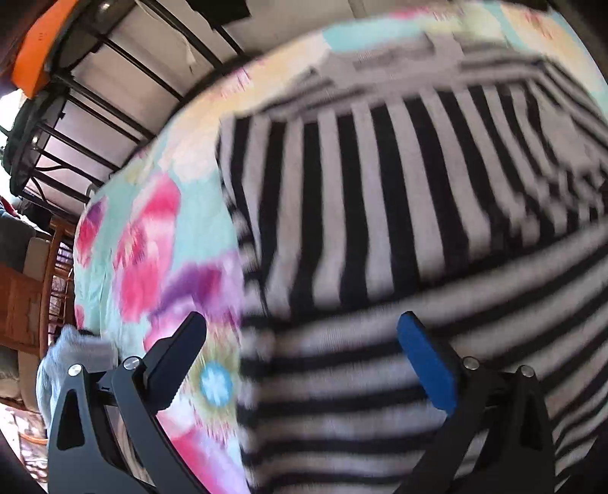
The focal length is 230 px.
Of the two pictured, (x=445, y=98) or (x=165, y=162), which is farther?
(x=165, y=162)

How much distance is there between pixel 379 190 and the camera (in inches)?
4.89

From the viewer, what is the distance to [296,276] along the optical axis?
0.411 ft

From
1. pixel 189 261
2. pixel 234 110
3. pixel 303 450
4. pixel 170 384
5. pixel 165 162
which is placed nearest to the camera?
pixel 170 384

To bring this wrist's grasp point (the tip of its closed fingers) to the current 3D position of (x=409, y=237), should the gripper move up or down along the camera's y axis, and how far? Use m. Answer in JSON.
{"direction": "up", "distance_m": 0.041}

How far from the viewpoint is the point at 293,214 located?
140 millimetres

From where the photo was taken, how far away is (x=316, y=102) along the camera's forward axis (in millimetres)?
166

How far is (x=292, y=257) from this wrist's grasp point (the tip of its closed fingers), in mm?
31

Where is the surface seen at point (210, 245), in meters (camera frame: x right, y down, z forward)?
(-0.072, -0.003, 0.176)

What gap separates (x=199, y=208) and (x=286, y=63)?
7.44 inches

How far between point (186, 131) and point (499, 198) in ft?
1.053

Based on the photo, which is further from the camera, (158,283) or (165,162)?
(165,162)

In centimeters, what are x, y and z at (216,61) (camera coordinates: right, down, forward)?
(-16.3, -35.9, 31.7)

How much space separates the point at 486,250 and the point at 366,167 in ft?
0.279

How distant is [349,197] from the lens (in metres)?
0.130

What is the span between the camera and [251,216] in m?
0.149

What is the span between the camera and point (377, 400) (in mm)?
90

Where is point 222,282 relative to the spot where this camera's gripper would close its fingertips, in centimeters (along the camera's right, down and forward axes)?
(-5.6, -1.1, 2.8)

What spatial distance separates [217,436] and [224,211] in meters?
0.177

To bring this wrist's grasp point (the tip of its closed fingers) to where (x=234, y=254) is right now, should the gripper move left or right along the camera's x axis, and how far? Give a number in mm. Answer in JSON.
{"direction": "left", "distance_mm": 48}

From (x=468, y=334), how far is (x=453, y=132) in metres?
0.123

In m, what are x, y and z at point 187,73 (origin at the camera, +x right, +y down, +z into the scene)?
(-0.361, -0.558, 0.519)

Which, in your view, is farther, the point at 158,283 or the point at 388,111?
the point at 158,283

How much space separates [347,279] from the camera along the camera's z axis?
0.115 metres

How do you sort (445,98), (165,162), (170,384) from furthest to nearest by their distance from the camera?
(165,162) → (445,98) → (170,384)

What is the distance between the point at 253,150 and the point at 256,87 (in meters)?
0.114

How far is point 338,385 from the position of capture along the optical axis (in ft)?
0.328
